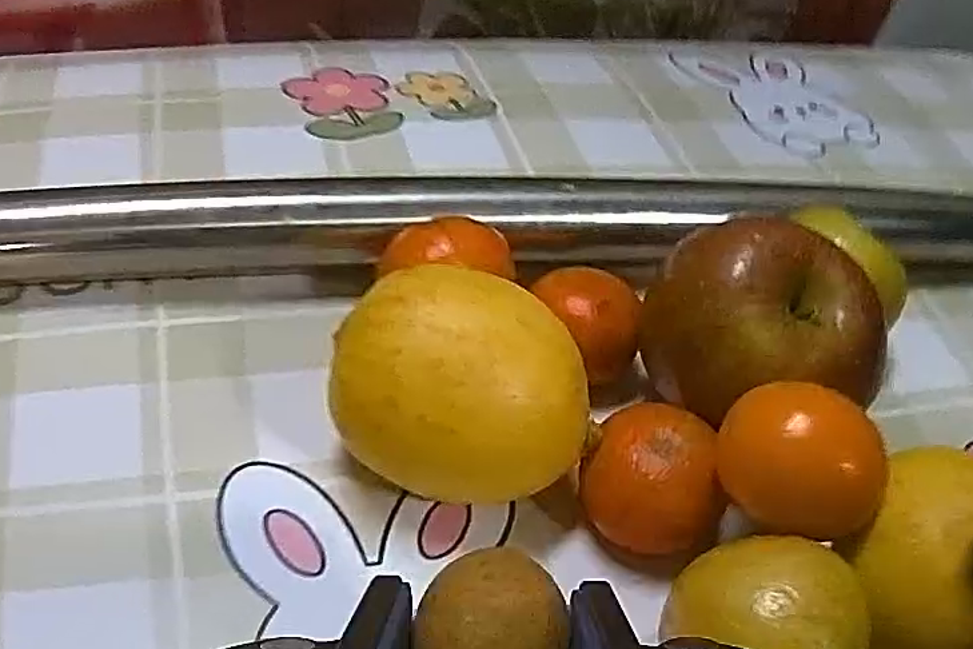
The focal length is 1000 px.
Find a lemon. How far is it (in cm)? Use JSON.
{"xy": [454, 386], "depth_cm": 21.9}
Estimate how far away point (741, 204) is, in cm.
31.3
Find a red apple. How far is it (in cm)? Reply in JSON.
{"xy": [752, 302], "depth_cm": 23.7}
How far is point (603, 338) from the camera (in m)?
0.27
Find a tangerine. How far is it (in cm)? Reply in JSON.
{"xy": [804, 460], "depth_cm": 20.7}
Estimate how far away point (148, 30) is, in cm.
55.7
